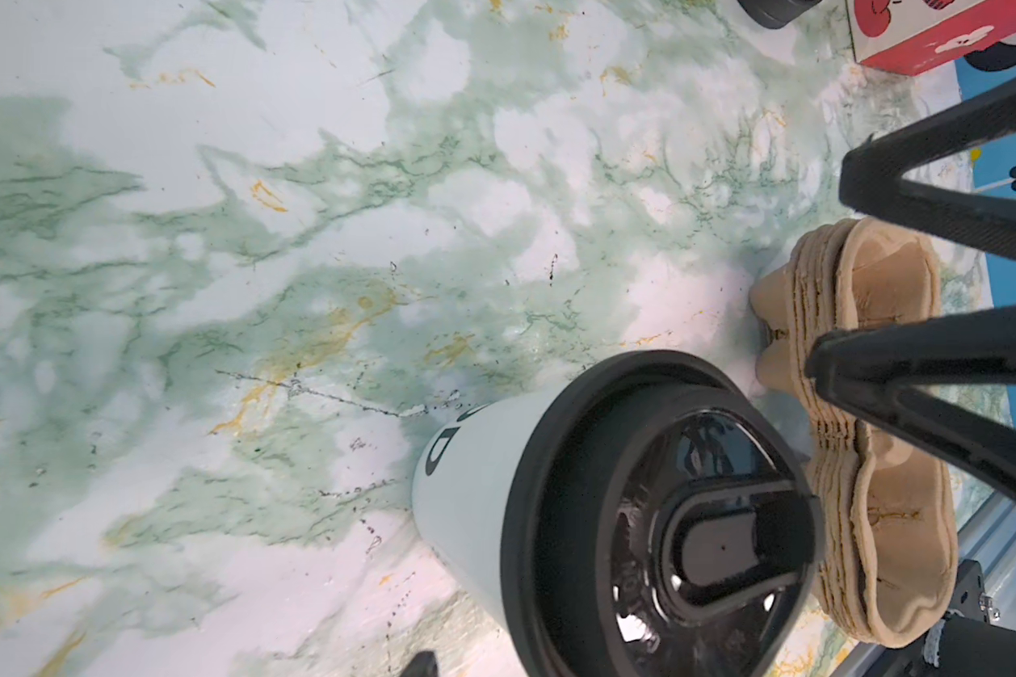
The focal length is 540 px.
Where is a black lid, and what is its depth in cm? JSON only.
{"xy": [664, 521], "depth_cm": 11.8}
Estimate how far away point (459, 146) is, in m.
0.23
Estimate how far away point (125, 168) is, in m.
0.17
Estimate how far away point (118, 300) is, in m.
0.16
